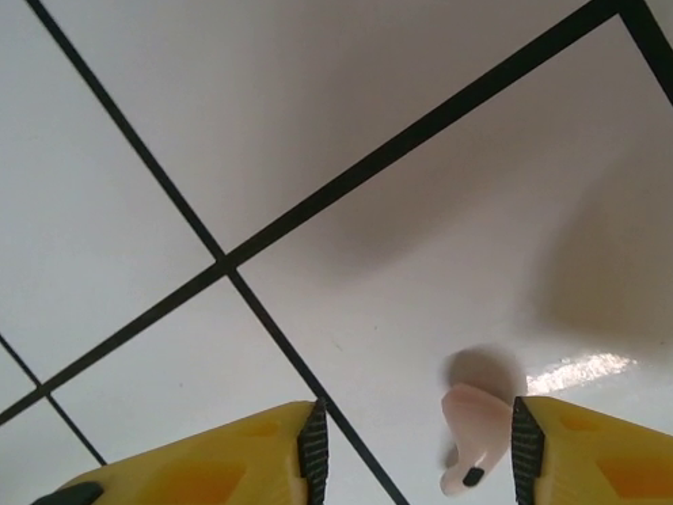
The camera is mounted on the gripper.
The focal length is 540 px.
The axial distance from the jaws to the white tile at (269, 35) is 4 centimeters.
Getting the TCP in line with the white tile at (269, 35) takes 3 centimeters left and 6 centimeters up.
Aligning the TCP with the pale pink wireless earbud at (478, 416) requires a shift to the right.
